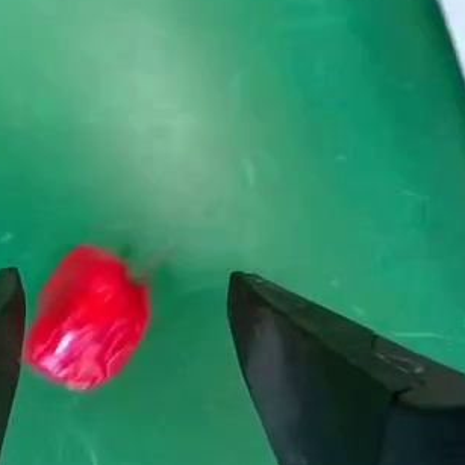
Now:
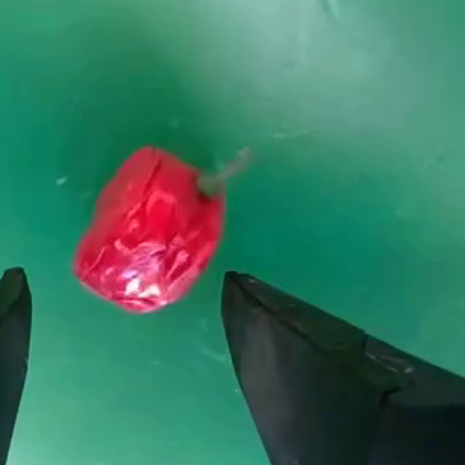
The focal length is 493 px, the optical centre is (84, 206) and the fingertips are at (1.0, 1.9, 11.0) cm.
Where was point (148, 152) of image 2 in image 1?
[83, 249]
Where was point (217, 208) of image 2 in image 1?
[145, 292]
